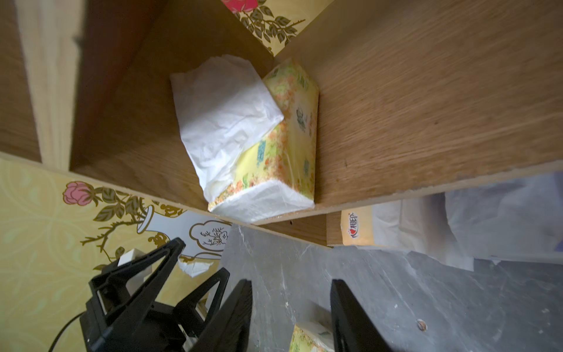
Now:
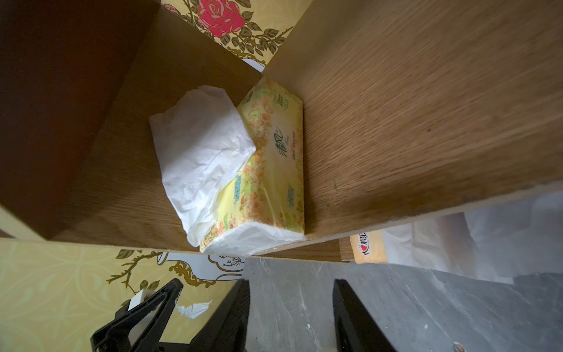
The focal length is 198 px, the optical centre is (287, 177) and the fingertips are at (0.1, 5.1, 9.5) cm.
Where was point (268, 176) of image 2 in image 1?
[290, 145]
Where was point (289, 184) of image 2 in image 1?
[306, 157]
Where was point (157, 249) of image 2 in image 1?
[169, 201]
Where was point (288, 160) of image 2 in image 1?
[306, 136]
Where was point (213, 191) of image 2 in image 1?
[236, 151]
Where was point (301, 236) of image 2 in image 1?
[312, 204]
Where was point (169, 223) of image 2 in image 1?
[181, 179]
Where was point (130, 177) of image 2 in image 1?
[148, 128]
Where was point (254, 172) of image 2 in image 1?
[280, 139]
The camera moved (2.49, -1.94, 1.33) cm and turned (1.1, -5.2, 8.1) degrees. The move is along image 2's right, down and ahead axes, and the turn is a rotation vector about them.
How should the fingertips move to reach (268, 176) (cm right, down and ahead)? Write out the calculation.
Match in image 1: (290, 145)
Lens distortion: small
With the camera's turn undone = (290, 145) rotated by (-1.1, 5.2, -8.1) degrees = (304, 147)
Shift in x = 304 - 268 = 36 px
Pixels from centre = 304 - 287 = 17 px
Depth = (focal length * move right - pixels from centre * move ahead) / shift = (198 * 2.49 - 17 * 1.33) / 36 = (493.02 - 22.61) / 36 = 470.41 / 36 = 13.1 cm
Right of the camera = (x - centre x) * depth / focal length = (268 - 287) * 13.1 / 198 = -1.3 cm
Down from the camera = (y - centre y) * depth / focal length = (176 - 177) * 13.1 / 198 = -0.1 cm
Offset = (right, down, depth) - fingertips = (-1.3, -0.1, 13.1) - (0.1, 5.1, 9.5) = (-1.4, -5.2, 3.6) cm
Between the fingers? no
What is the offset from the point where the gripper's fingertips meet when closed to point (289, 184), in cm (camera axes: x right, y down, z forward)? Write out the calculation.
Match in image 1: (306, 157)
Lens distortion: small
With the camera's turn undone = (306, 157) rotated by (-1.1, 5.2, -8.1) degrees = (321, 157)
Shift in x = 321 - 289 = 32 px
Pixels from centre = 321 - 287 = 34 px
Depth = (focal length * move right - pixels from centre * move ahead) / shift = (198 * 2.49 - 34 * 1.33) / 32 = (493.02 - 45.22) / 32 = 447.8 / 32 = 14.0 cm
Right of the camera = (x - centre x) * depth / focal length = (289 - 287) * 14.0 / 198 = 0.1 cm
Down from the camera = (y - centre y) * depth / focal length = (184 - 177) * 14.0 / 198 = 0.5 cm
Offset = (right, down, depth) - fingertips = (0.1, 0.5, 14.0) - (0.1, 5.1, 9.5) = (0.0, -4.6, 4.5) cm
Between the fingers? no
